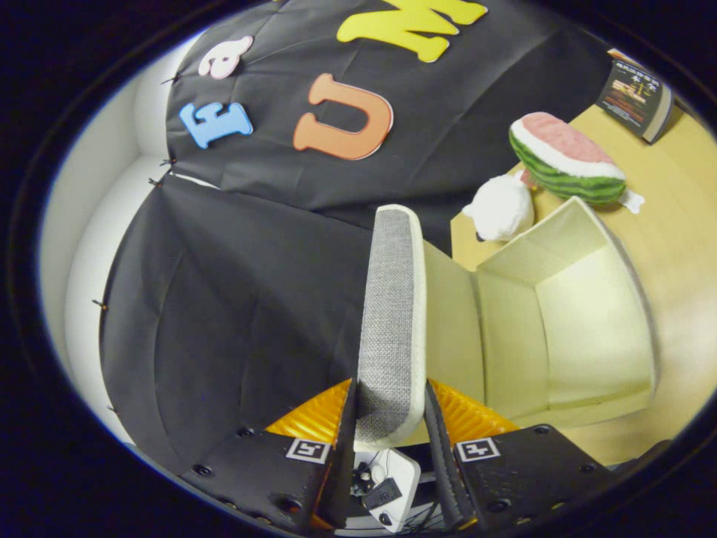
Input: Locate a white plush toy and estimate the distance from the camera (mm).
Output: (504, 209), 412 mm
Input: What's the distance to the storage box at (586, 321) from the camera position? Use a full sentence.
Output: The picture puts the storage box at (586, 321) at a depth of 232 mm.
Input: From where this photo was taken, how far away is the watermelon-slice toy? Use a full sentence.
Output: The watermelon-slice toy lies at roughly 238 mm from the camera.
